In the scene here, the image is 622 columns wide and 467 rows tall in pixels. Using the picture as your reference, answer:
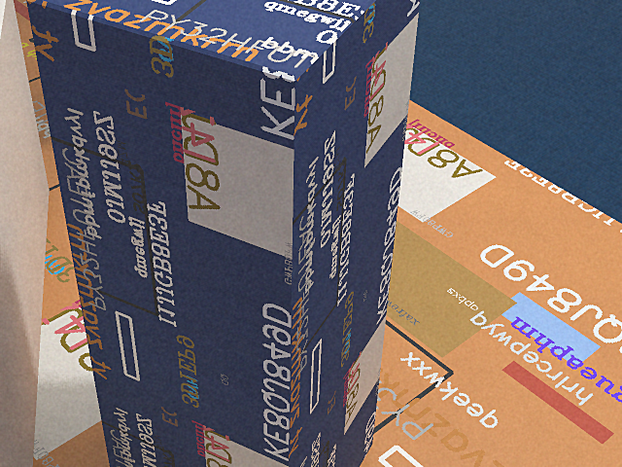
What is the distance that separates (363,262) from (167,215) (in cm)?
7.2

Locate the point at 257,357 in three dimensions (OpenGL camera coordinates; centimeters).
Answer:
(-1.5, -3.4, -27.4)

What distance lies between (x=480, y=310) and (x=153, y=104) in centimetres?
26.0

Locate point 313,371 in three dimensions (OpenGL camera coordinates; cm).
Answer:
(0.1, -4.0, -29.1)

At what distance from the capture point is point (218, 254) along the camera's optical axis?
256 millimetres

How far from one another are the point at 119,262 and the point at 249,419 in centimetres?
6.1

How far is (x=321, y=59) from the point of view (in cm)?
22.0

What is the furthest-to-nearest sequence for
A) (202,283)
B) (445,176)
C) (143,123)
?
(445,176), (202,283), (143,123)

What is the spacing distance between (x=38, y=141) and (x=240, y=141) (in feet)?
0.95

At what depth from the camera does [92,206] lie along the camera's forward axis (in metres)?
0.27

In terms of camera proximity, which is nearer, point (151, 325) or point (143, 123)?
point (143, 123)

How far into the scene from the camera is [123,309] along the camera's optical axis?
0.29 meters

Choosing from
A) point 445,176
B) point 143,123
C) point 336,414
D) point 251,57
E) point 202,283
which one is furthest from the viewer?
point 445,176

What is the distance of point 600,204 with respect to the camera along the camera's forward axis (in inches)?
61.48

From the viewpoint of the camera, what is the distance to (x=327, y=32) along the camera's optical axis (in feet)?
0.74

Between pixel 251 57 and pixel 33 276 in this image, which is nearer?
pixel 251 57

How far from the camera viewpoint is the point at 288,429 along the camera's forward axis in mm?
288

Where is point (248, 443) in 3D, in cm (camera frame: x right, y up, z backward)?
(-1.9, -6.4, -30.2)

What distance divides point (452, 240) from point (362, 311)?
0.18 m

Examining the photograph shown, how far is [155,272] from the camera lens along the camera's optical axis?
274 mm

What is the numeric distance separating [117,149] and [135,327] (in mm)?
66

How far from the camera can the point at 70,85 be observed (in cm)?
24.4

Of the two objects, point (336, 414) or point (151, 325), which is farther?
point (336, 414)
